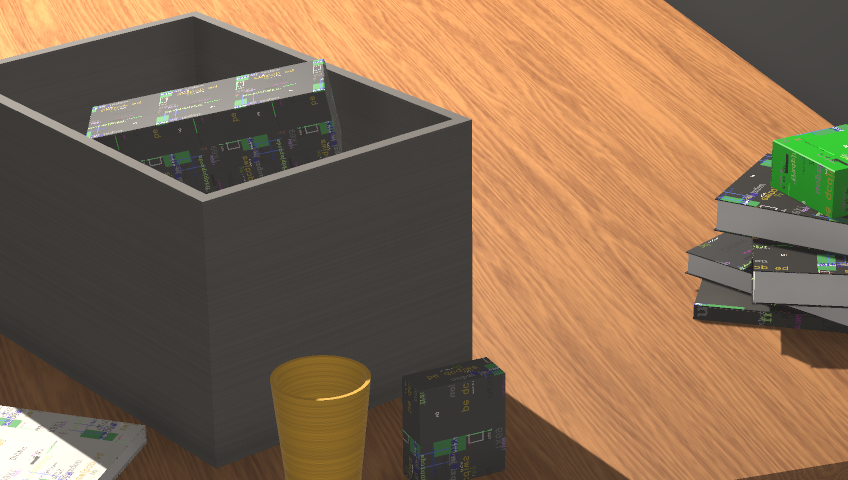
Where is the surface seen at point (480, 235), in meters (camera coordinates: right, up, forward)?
(0.053, 0.004, 2.186)

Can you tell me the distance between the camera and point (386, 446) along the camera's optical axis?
71.02 inches

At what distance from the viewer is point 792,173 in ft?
6.569

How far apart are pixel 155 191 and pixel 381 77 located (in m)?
0.893

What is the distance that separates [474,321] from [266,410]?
0.928 feet

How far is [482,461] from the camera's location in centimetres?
175.3

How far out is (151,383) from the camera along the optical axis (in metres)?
1.817

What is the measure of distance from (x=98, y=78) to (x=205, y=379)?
0.405m

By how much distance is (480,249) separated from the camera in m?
2.155

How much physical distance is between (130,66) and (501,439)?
541 millimetres

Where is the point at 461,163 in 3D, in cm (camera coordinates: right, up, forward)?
(3.0, 6.1, 184.7)

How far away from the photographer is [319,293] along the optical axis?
1789mm

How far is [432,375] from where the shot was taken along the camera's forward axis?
1729 millimetres

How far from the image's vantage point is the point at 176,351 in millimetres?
1773

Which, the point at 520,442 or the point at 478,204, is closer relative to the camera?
the point at 520,442

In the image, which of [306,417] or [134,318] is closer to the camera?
[306,417]
